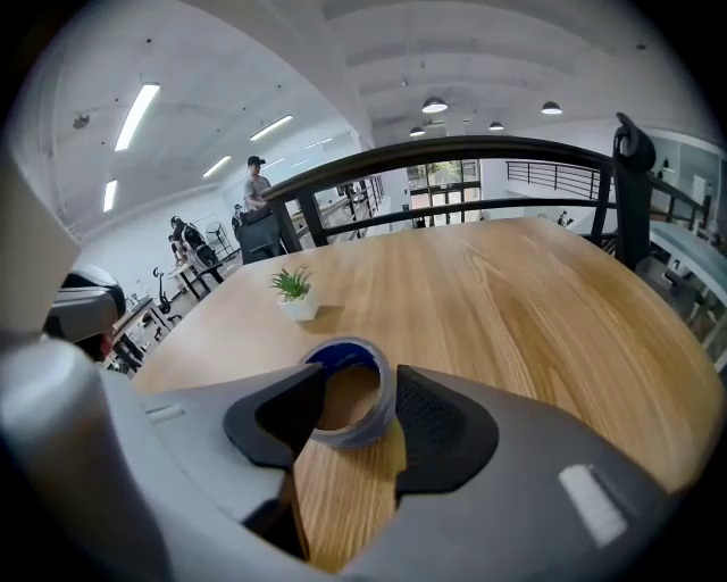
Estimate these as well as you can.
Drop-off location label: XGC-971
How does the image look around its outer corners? Dark, with black corners
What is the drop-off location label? The drop-off location label is XGC-971.
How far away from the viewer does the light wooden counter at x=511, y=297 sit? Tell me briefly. About 20.9 cm.
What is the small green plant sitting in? The small green plant is in a white pot.
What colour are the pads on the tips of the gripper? Black
